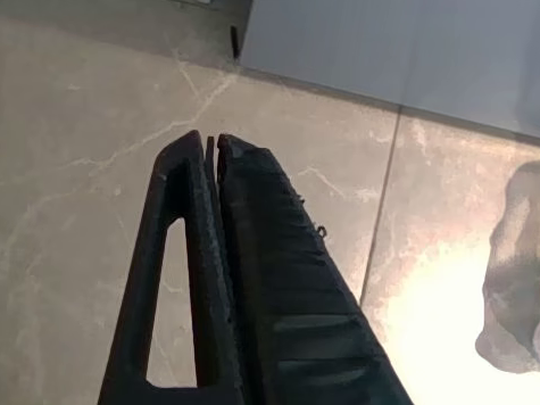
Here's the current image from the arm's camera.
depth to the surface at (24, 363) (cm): 78.2
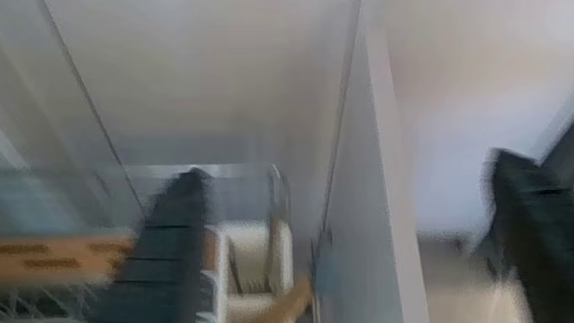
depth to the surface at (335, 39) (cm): 63.9
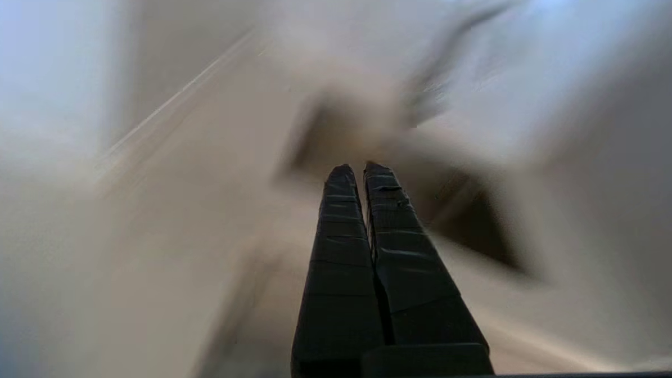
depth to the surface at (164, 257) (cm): 38.8
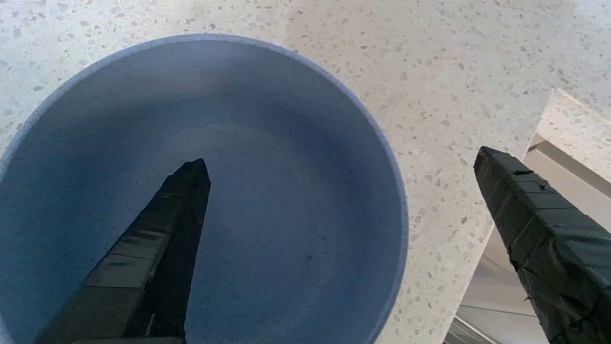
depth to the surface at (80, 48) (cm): 17.8
